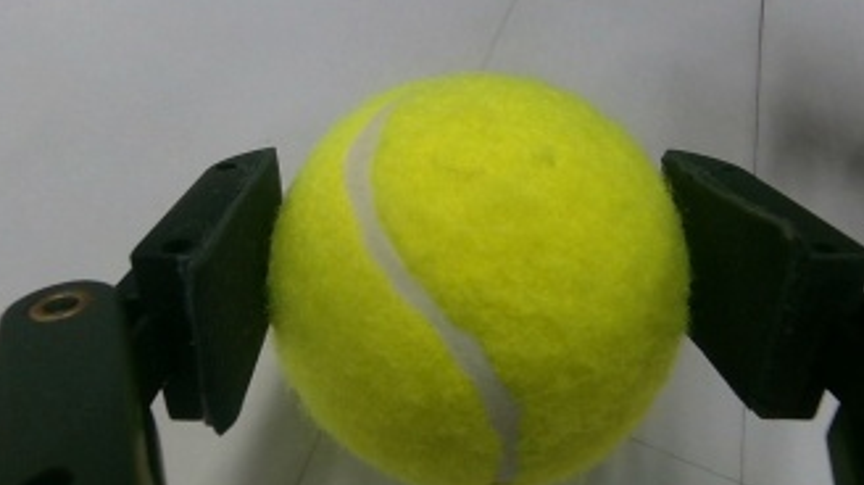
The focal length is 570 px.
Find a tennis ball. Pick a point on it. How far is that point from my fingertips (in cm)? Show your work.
Where the fingertips would meet: pixel (456, 215), depth ~ 10.8 cm
Tennis ball: pixel (480, 259), depth ~ 6.9 cm
Ahead = object depth - fingertip depth = 6.9 - 10.8 = -3.9 cm
Right of the fingertips ~ 0.1 cm
Down from the fingertips ~ 0.7 cm
Total distance = sqrt(ahead**2 + right**2 + down**2) = sqrt((-3.9)**2 + 0.1**2 + 0.7**2) = 4.0 cm
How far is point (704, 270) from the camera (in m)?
0.088
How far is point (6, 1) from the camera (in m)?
0.165
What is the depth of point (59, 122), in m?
0.147
